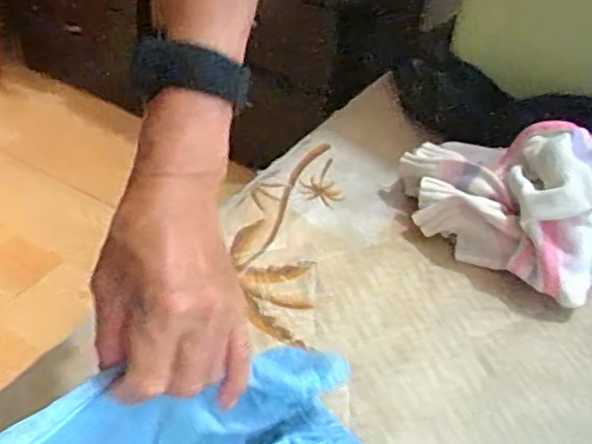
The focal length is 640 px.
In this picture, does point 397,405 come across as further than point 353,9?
No

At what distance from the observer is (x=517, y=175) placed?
25.38 inches

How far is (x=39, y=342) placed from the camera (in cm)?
105.2

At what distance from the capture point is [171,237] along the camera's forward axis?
323 mm

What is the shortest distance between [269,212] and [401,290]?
15.6 centimetres

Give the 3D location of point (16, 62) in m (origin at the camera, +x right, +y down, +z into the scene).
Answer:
(-0.791, -0.452, 1.829)

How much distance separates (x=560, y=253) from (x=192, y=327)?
1.340 ft

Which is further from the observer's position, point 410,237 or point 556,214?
point 410,237

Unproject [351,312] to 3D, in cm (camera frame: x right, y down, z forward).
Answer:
(4.9, 7.9, 56.7)

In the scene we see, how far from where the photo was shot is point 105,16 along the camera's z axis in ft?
4.58

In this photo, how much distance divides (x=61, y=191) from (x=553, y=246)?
109.2 centimetres

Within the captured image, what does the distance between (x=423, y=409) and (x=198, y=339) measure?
0.24m

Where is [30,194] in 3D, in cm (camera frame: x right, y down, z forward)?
(-57.3, -5.9, 139.4)

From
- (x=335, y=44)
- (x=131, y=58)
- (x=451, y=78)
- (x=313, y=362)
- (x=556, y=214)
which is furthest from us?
(x=131, y=58)

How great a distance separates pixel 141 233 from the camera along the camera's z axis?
1.054 ft

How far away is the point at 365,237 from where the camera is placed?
2.165 ft

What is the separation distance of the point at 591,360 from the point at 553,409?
7.7 cm

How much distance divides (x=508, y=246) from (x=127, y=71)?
1016 millimetres

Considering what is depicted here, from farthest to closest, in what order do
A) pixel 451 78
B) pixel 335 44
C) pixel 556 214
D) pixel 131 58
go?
pixel 131 58, pixel 335 44, pixel 451 78, pixel 556 214

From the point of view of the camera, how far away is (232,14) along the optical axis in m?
0.34

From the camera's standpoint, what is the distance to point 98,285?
332 mm

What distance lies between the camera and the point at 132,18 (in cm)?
134.6

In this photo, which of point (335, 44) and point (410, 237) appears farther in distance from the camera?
point (335, 44)
